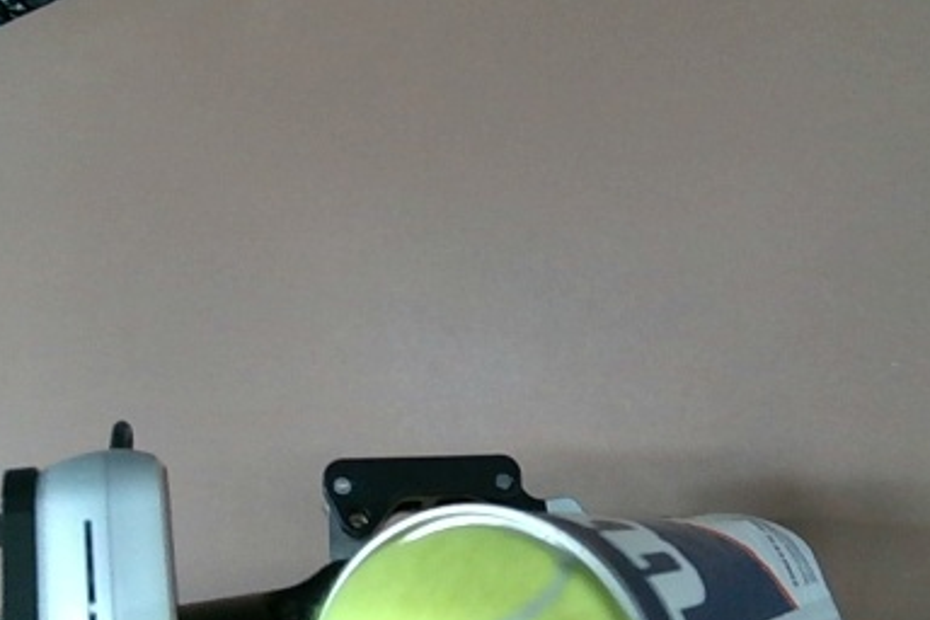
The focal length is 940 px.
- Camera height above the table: 36 centimetres.
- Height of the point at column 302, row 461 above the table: 0 centimetres.
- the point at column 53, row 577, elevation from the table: 25 centimetres.
